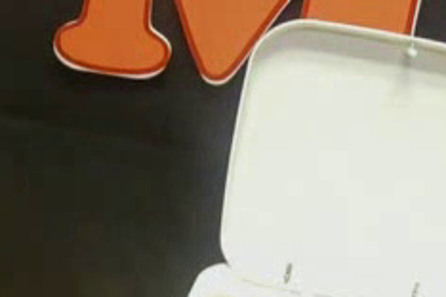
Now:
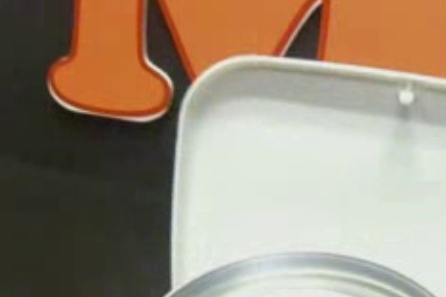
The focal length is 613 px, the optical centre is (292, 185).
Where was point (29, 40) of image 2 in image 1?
[31, 6]
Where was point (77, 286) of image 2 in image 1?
[41, 238]
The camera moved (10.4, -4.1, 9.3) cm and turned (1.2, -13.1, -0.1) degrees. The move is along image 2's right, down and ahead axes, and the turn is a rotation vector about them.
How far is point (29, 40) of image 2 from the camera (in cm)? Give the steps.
Match in image 1: (31, 6)
Lens distortion: too large to triangulate
Estimated depth ≈ 47.2 cm
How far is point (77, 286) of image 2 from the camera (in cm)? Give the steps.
Match in image 1: (41, 238)
Lens distortion: too large to triangulate
Estimated depth ≈ 59.5 cm
